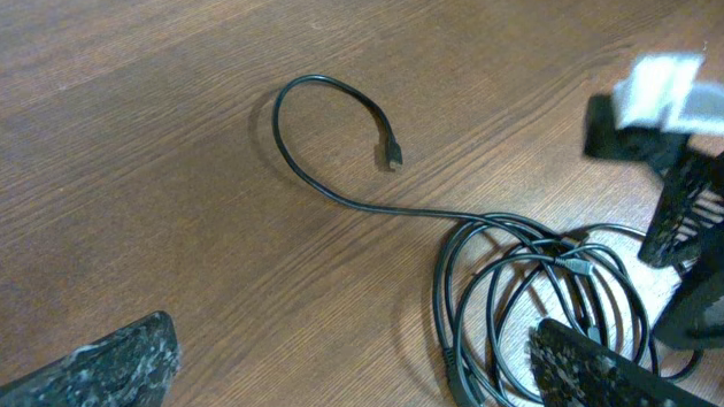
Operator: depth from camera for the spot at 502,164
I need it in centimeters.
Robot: The spot at 502,164 sits about 37.1cm away.
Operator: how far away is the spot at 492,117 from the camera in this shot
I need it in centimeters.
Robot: I'd say 39.1cm.
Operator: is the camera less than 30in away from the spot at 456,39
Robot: yep
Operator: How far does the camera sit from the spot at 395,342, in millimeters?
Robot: 293mm or so.
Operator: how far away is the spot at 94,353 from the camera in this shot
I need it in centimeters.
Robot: Roughly 6.9cm.
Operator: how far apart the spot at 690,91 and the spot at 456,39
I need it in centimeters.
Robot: Best guess: 30.4cm.
